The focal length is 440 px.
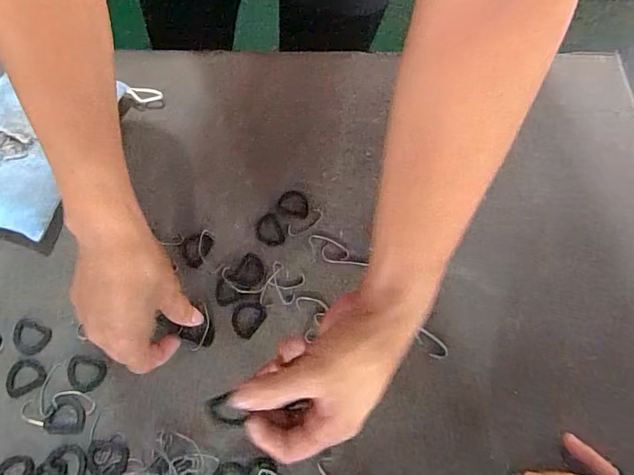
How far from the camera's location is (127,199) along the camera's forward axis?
0.270 meters

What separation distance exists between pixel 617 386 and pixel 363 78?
0.328 metres

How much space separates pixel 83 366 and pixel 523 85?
354 millimetres

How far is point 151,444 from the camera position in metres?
0.336

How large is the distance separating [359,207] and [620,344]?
0.769 ft

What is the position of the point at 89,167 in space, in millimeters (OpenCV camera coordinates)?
(-139, -43, 251)

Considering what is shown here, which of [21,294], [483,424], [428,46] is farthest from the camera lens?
[483,424]

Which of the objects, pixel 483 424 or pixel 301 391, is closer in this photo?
pixel 301 391

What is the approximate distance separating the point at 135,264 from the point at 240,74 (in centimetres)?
24.2

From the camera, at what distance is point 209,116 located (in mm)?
410

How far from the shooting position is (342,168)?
0.416m

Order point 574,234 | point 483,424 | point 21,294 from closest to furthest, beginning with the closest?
point 21,294 < point 483,424 < point 574,234

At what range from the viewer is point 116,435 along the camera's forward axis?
1.094ft

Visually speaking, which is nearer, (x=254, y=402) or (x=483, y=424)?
(x=254, y=402)

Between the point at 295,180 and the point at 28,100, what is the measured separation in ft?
0.754

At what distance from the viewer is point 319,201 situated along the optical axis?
0.407m

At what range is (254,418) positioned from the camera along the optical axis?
28.5 cm

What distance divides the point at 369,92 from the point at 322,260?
0.558 feet

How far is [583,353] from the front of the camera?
415 mm

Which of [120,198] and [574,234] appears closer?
[120,198]

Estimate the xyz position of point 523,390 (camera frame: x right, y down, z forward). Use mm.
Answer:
(160, 118, 404)

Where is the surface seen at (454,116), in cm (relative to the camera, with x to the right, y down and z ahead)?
(7.2, -6.6, 24.7)

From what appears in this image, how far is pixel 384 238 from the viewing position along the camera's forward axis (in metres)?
0.280
